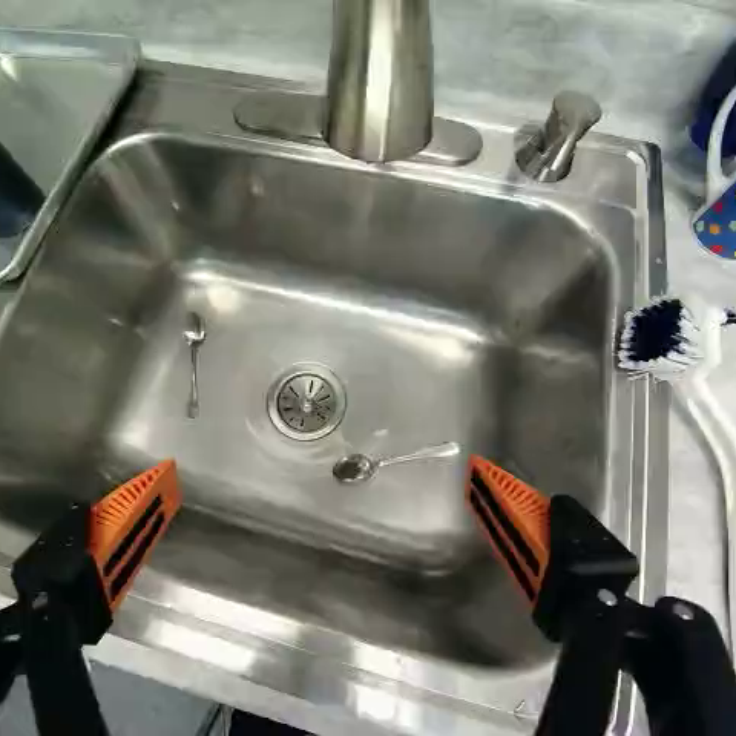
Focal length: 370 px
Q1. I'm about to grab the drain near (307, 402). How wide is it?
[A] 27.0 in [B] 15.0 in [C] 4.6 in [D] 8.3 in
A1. C

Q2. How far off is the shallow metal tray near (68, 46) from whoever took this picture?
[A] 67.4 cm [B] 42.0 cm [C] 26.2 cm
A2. B

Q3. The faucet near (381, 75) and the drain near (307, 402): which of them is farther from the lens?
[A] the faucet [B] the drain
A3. B

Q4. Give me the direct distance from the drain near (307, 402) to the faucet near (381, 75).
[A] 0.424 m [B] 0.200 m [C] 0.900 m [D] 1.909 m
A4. A

